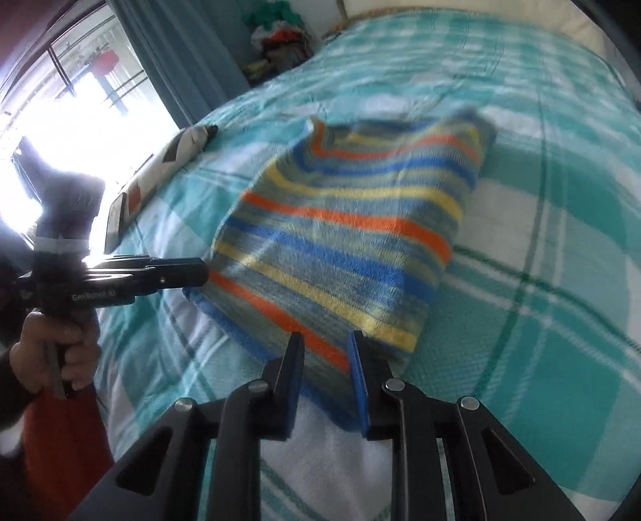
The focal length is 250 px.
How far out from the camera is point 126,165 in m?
1.477

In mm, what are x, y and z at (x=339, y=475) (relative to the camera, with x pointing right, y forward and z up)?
(7, 81, -87)

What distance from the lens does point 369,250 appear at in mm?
135

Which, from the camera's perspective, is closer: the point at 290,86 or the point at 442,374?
the point at 442,374

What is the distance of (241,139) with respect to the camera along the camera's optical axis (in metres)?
0.385

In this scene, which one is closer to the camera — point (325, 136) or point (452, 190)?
point (452, 190)

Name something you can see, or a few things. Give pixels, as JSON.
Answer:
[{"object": "teal checked bed", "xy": [541, 249]}]

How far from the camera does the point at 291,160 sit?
220 millimetres

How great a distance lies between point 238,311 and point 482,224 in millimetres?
166

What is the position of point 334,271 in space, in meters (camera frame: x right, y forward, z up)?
(0.006, 0.142, 0.002)

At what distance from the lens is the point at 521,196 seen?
4.82 inches

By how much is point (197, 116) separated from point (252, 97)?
1.114 m

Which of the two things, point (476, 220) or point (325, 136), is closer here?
point (476, 220)

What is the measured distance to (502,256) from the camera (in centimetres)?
11.0

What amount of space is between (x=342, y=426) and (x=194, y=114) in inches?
82.56

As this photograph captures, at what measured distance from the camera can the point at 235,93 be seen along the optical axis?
1.414 m

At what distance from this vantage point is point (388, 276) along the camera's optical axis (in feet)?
0.396

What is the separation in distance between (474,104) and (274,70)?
6.982 ft
